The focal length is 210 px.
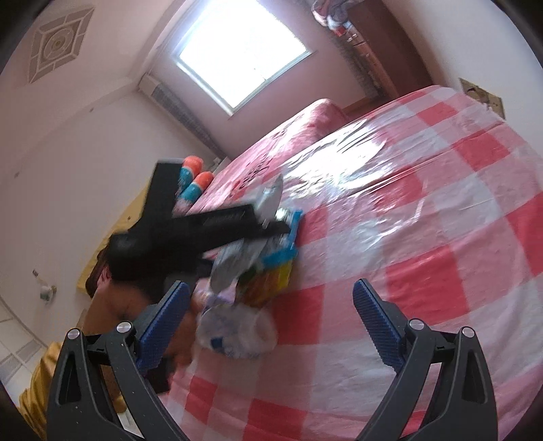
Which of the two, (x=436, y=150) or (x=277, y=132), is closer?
(x=436, y=150)

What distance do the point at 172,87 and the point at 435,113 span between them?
3.314m

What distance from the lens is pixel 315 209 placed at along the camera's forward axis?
0.841 feet

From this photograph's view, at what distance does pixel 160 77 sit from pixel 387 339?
3.553 meters

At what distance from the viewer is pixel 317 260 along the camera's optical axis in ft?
0.657

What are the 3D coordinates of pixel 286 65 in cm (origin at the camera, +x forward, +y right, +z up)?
(192.7, 15.7, 185.5)

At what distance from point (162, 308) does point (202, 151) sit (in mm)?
3261

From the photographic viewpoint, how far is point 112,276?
0.114 meters

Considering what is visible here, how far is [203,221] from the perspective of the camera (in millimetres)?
146

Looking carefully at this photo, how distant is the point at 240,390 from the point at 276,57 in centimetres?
279.8

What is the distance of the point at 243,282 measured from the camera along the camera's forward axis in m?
0.202

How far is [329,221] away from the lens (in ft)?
0.737

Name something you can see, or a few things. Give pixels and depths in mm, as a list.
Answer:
- packet (238, 261): 184 mm
- yellow-orange wrapper (268, 285): 183 mm
- blue-edged wrapper (285, 251): 194 mm

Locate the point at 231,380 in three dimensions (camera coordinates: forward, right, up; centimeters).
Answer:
(16.2, -4.1, -15.4)

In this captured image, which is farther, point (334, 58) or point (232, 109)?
point (232, 109)

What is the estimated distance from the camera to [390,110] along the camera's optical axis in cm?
27.7

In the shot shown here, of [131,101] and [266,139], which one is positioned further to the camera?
[131,101]

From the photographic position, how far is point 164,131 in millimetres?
2593
